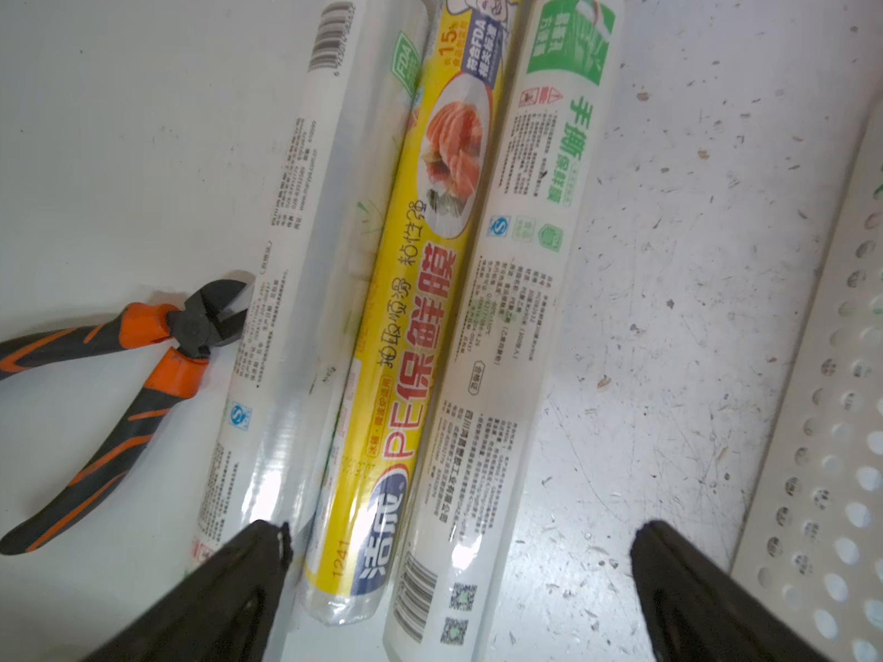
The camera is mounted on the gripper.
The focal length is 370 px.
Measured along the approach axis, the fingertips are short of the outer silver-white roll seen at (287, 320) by 7 centimeters.
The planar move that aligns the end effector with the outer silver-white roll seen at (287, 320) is 7 centimeters left and 2 centimeters up.
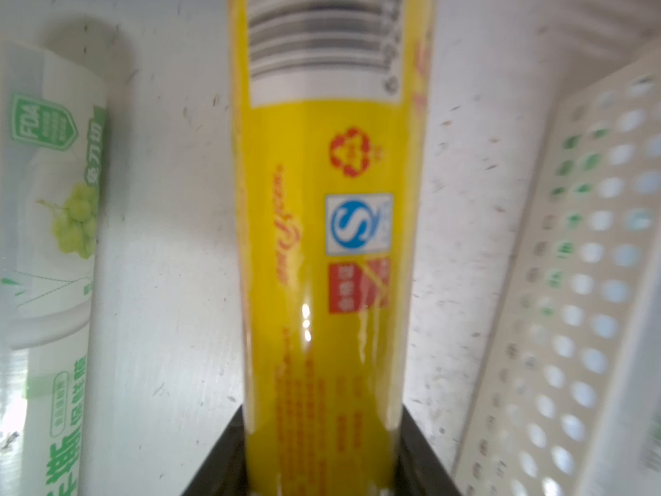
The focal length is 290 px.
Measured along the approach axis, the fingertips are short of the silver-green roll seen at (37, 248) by 5 centimeters.
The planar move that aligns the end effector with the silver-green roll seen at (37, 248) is 12 centimeters left and 3 centimeters up.
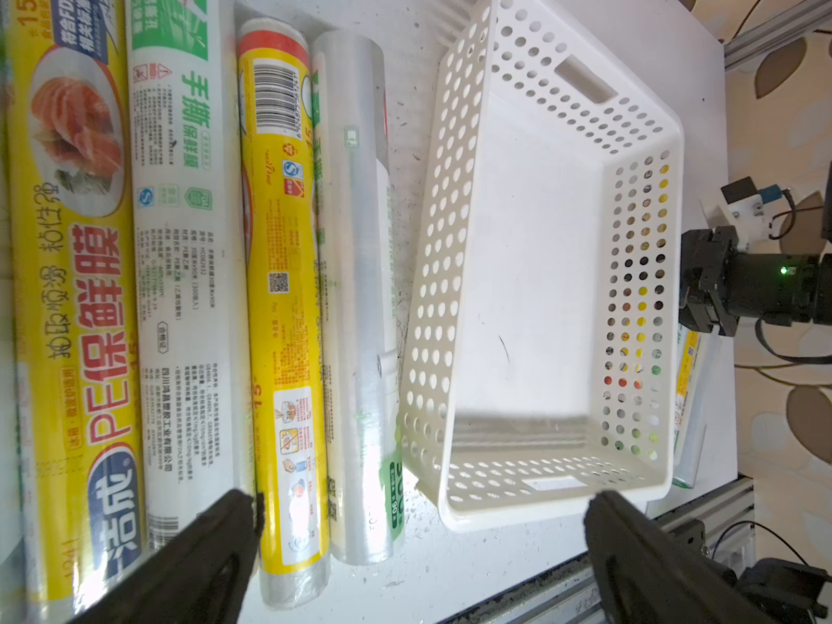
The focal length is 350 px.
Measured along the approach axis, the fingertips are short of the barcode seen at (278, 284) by 12 centimeters.
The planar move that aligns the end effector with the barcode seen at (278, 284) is 8 centimeters left and 1 centimeter up.
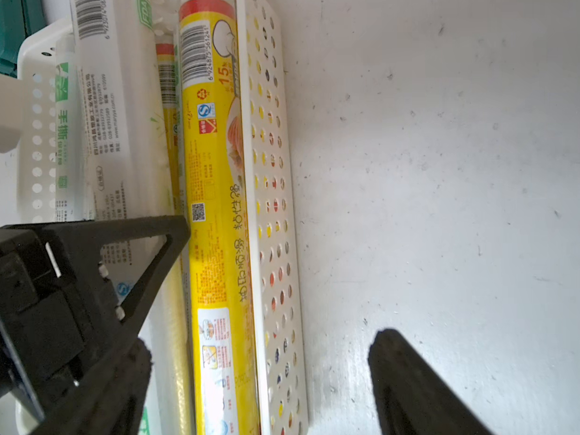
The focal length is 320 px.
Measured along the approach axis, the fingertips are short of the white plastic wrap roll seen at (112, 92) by 13 centimeters.
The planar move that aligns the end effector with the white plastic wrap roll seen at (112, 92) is 8 centimeters left and 4 centimeters up.
